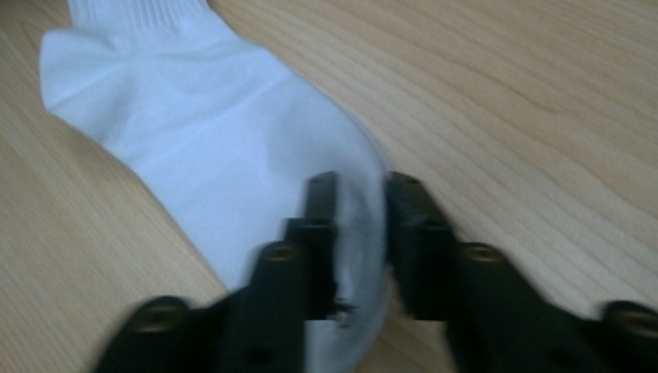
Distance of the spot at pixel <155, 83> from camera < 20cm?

Yes.

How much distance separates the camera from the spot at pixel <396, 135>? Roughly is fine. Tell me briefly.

Close to 15cm.

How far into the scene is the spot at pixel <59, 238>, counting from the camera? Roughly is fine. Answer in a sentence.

It's 15cm away.

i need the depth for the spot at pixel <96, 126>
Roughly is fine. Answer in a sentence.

That's 15cm.

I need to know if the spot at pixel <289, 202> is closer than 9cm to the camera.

No.

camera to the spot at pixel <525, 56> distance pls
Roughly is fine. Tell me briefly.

About 16cm from the camera.

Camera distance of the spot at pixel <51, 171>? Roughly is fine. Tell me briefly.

Roughly 16cm.

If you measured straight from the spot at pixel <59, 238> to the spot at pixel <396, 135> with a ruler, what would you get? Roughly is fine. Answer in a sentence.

I get 16cm.

